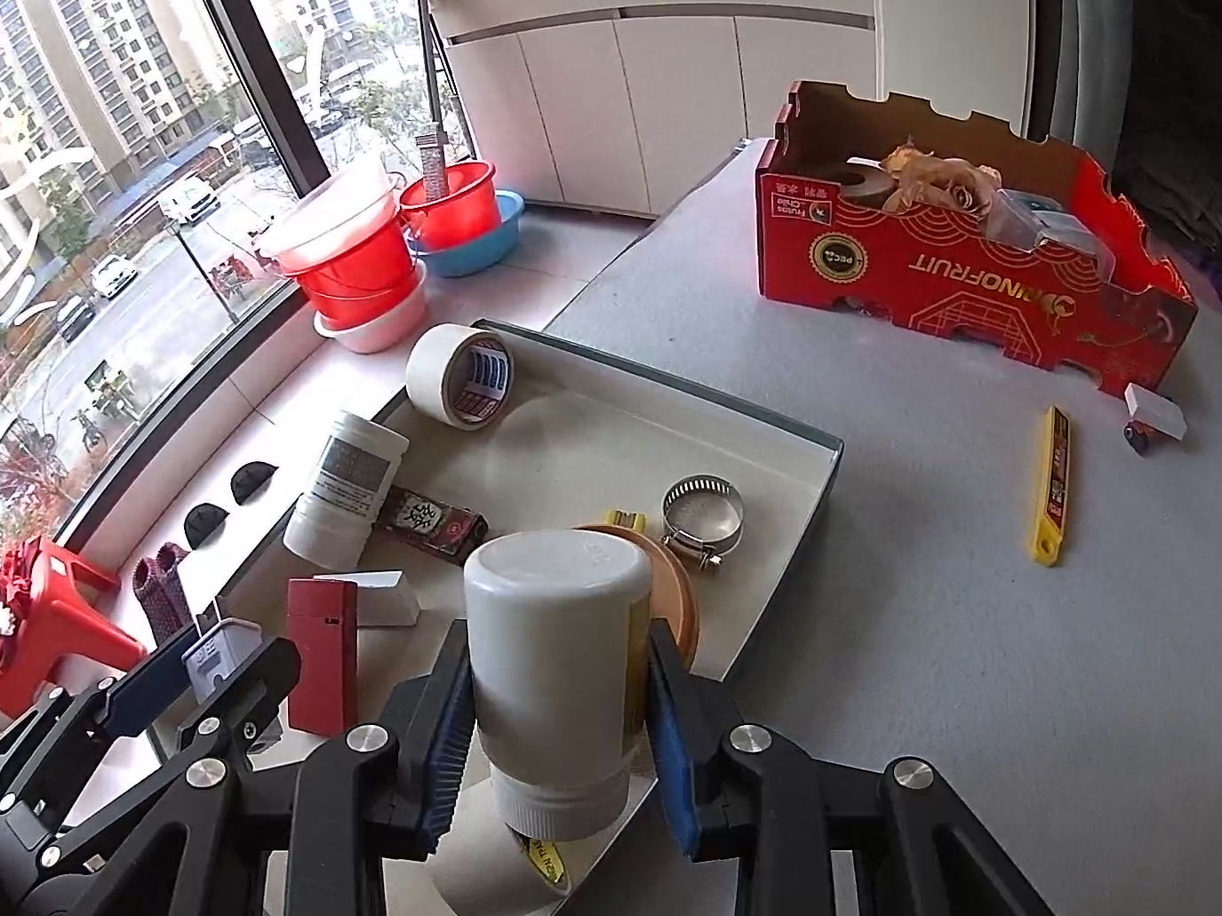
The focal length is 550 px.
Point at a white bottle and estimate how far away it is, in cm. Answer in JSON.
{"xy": [556, 606], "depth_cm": 8.7}
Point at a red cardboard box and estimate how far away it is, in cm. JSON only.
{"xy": [922, 269], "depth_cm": 23.5}
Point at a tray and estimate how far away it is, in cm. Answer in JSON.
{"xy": [591, 434], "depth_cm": 26.9}
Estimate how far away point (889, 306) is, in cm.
26.6
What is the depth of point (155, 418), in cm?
113.4
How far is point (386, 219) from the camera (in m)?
1.108
